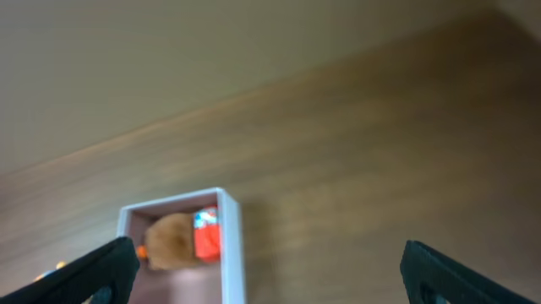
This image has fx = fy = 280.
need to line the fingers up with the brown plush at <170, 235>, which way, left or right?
left

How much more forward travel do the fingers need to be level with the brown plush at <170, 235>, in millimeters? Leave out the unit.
282

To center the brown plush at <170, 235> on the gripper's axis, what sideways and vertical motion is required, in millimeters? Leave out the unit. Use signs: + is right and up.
-164, -245

